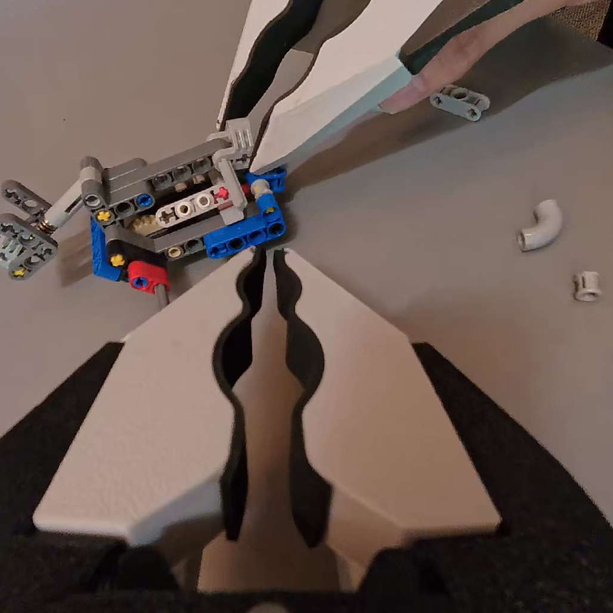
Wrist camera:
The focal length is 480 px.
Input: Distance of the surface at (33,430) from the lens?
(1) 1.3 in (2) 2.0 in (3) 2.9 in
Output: 3
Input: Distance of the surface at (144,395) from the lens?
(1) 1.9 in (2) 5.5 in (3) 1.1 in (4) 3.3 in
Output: 4
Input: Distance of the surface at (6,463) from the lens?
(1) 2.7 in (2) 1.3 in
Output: 1
